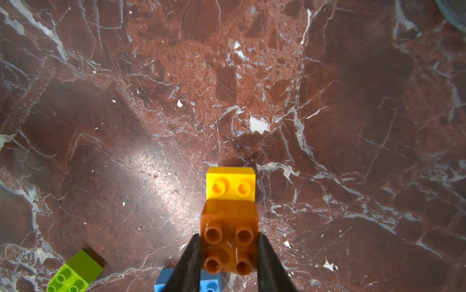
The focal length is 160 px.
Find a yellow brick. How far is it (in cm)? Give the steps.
Pixel: (230, 184)
Opposite edges: (206, 183), (255, 184)
Apparent span = sqrt((255 - 206)^2 + (184 - 183)^2) = 49 px
Actual span: about 3.1 cm
Distance from the camera = focal length * actual span / apparent span = 160 * 3.1 / 49 = 10.1 cm
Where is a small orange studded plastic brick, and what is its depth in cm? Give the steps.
Pixel: (228, 218)
Opposite edges: (201, 236), (257, 238)
Apparent span = sqrt((257 - 201)^2 + (238 - 236)^2) = 56 px
Actual span: about 2.9 cm
Distance from the camera = focal length * actual span / apparent span = 160 * 2.9 / 56 = 8.3 cm
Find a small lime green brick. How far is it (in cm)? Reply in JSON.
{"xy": [80, 271], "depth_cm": 16.5}
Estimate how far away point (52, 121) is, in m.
0.164
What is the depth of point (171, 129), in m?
0.161
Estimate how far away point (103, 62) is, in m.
0.156
